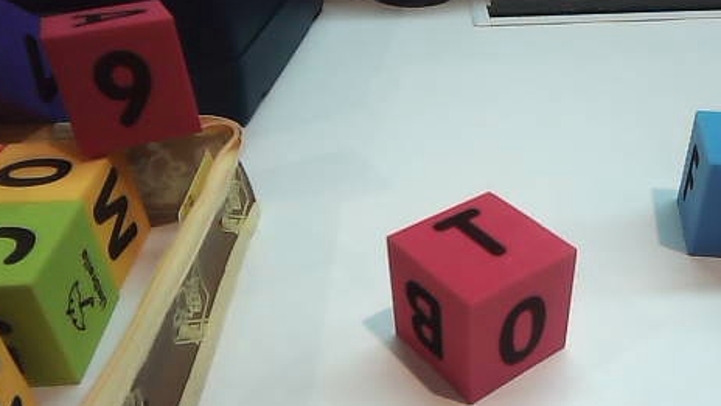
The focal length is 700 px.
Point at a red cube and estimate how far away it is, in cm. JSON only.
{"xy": [482, 279], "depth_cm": 24.4}
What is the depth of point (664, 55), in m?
0.526
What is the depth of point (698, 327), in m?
0.297
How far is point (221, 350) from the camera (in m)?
0.290
